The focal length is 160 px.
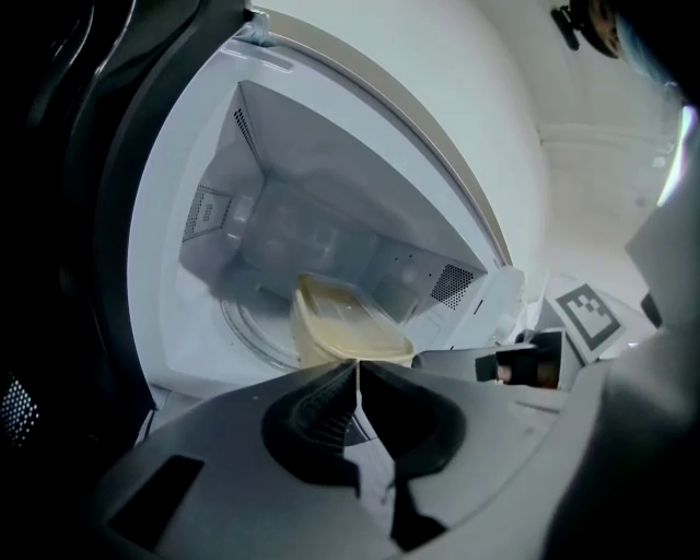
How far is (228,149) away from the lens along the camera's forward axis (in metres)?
0.08

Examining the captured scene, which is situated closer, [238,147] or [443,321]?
[238,147]

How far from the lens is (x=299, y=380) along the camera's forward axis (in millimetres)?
72

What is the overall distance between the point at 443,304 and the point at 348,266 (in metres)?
0.24

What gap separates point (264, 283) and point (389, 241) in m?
0.28

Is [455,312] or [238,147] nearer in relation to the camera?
[238,147]

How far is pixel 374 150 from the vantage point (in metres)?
0.08

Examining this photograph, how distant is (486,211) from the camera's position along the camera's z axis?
0.71 m

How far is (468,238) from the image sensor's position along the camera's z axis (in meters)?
0.13

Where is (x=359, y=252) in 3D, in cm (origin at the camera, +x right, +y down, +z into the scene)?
(1.7, -6.7, 39.7)

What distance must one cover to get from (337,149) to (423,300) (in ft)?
0.77

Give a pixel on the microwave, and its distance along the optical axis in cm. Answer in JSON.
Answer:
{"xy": [286, 185], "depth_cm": 28.2}

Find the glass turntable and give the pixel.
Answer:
(243,327)

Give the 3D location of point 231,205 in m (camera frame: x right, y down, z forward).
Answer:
(-0.186, -0.115, 0.209)

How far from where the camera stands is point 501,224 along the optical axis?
2.494 ft

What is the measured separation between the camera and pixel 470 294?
0.19 metres

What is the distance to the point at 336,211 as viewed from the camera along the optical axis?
0.34 m

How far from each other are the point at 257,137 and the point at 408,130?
0.12m

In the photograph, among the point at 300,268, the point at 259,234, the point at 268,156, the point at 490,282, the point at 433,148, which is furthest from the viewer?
the point at 300,268
